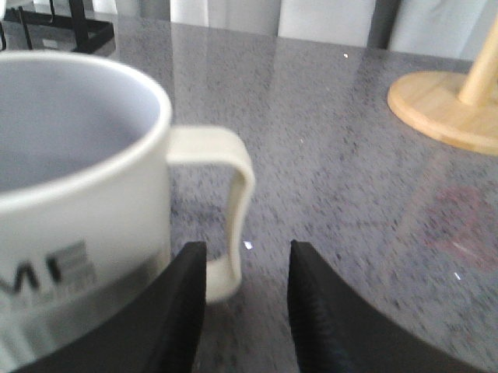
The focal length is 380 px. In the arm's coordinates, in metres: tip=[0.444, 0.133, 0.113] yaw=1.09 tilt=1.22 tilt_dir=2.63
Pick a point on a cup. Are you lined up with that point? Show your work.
Cup: at (90, 144)
Where the gripper would land if it went straight down: (246, 359)
Offset right in the picture ≈ -0.062 m
Offset up in the picture ≈ 0.049 m
Picture right, in the arm's axes = (cos(yaw), sin(yaw)) = (cos(1.09), sin(1.09)) = (0.462, 0.887)
Picture up, in the arm's axes = (-sin(yaw), cos(yaw)) = (-0.887, 0.462)
Move = offset right × picture right + offset up × picture up = -0.062 × (0.462, 0.887) + 0.049 × (-0.887, 0.462) = (-0.072, -0.032) m
Goal = tip + move = (0.444, 0.133) + (-0.072, -0.032) = (0.372, 0.101) m
Distance to move = √((-0.072)² + (-0.032)²) = 0.079 m
Lined up (within 0.02 m)? 0.079 ≥ 0.02, so no
